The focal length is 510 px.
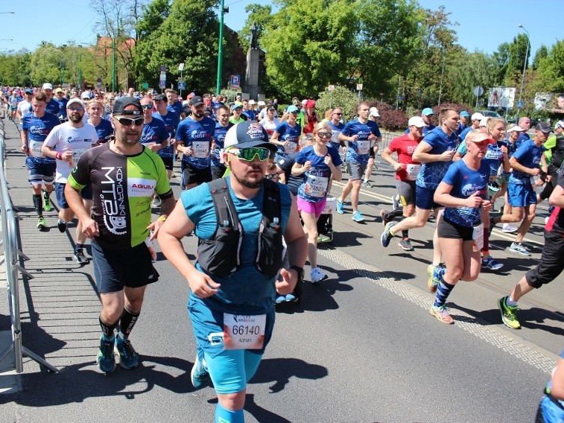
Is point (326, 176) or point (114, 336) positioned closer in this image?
point (114, 336)

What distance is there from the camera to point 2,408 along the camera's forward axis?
3.54 m

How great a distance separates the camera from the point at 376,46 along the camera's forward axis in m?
47.5

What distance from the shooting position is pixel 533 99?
47.0 meters

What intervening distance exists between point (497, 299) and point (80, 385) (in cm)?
492

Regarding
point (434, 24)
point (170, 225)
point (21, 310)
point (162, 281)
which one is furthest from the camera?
point (434, 24)

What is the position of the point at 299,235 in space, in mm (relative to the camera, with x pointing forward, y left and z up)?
(3071, -107, -145)

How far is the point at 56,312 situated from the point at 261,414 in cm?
262

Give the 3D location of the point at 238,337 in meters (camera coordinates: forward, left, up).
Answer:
(2.87, 0.25, -0.71)

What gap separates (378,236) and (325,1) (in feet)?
146

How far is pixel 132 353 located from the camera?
4207 millimetres

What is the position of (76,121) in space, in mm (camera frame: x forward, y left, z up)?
(6946, 2812, 1238)

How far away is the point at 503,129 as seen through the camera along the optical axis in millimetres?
6383

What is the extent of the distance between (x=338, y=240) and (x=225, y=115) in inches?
119

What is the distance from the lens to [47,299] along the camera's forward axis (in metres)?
5.46

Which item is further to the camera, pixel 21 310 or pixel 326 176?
pixel 326 176

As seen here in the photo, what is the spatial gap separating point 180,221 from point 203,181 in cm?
611

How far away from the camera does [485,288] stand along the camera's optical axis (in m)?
6.78

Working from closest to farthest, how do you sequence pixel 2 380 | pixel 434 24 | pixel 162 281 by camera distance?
pixel 2 380, pixel 162 281, pixel 434 24

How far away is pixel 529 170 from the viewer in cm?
839

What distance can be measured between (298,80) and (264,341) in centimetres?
4751

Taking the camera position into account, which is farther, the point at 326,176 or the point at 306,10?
the point at 306,10

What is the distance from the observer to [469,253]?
5.38 m
